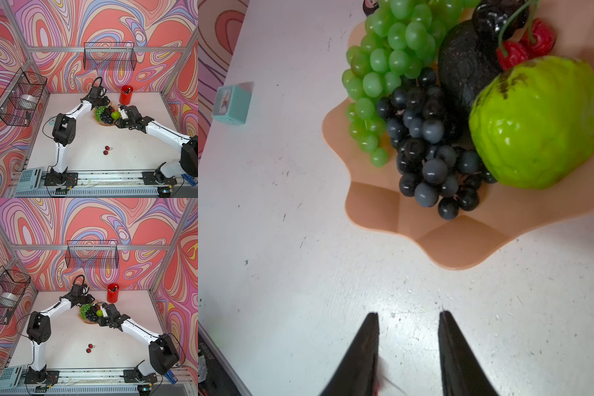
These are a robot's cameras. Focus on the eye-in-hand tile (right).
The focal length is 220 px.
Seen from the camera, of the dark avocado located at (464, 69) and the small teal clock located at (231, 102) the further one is the small teal clock.
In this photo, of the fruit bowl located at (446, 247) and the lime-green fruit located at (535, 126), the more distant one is the fruit bowl.
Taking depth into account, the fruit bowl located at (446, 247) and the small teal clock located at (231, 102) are 46.5 cm apart.
